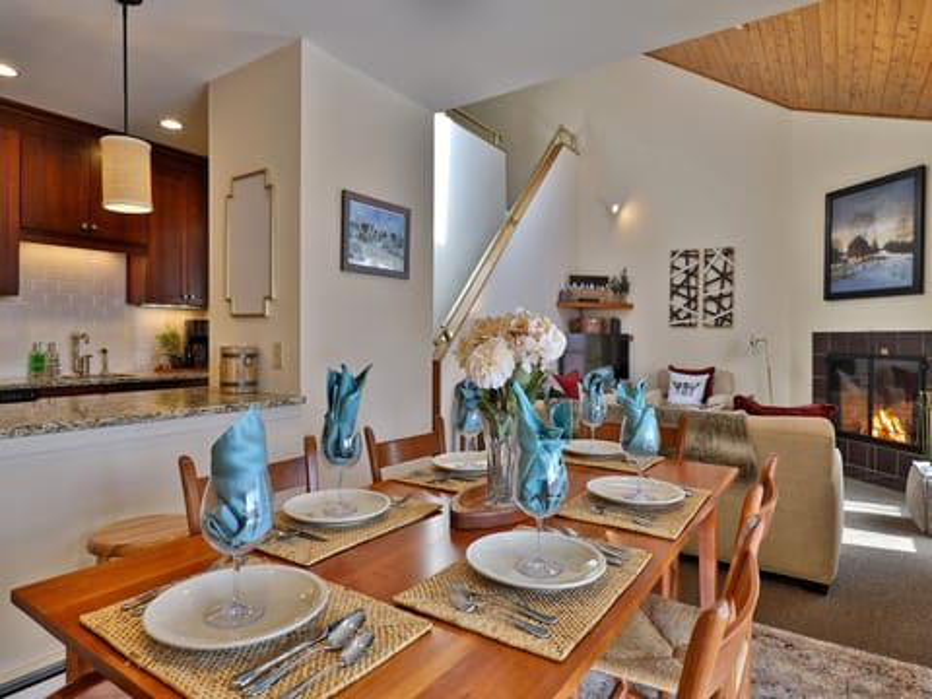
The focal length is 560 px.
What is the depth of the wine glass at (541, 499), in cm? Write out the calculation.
Edges: (542, 438), (542, 577)
Real size ≈ 26.0 cm
Apparent size = 577 - 438 = 139 px
Distance from the camera = focal length × real size / apparent size = 560 × 26.0 / 139 = 104.7 cm
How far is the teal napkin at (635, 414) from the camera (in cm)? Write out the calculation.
Edges: (637, 379), (646, 458)
Real size ≈ 21.8 cm
Apparent size = √((646 - 637)² + (458 - 379)²) = 80 px
Distance from the camera = focal length × real size / apparent size = 560 × 21.8 / 80 = 152.6 cm
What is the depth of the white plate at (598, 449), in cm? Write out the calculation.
Edges: (565, 447), (622, 449)
Real size ≈ 21.9 cm
Apparent size = √((622 - 565)² + (449 - 447)²) = 57 px
Distance from the camera = focal length × real size / apparent size = 560 × 21.9 / 57 = 215.2 cm
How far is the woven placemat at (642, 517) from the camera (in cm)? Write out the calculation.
Edges: (558, 514), (698, 512)
Real size ≈ 34.9 cm
Apparent size = √((698 - 558)² + (514 - 512)²) = 140 px
Distance from the camera = focal length × real size / apparent size = 560 × 34.9 / 140 = 139.6 cm
